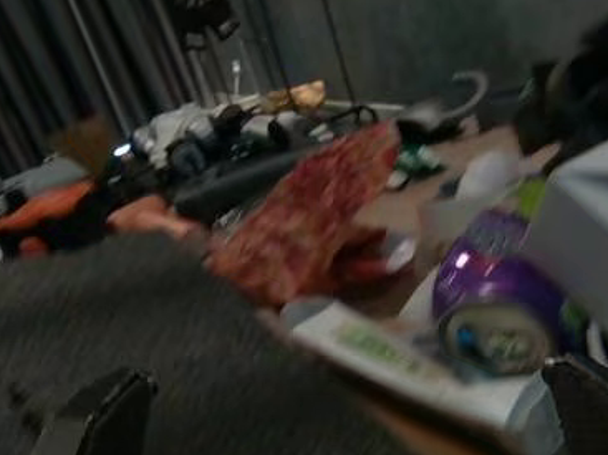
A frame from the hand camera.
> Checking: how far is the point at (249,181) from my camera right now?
589mm
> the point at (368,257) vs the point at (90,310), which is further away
The point at (368,257)
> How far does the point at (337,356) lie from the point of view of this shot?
301mm
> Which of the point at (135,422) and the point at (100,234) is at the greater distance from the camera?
The point at (100,234)
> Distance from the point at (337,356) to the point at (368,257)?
103mm
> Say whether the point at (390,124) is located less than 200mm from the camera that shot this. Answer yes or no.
No
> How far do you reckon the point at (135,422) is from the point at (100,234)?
458mm
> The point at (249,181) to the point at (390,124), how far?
205mm
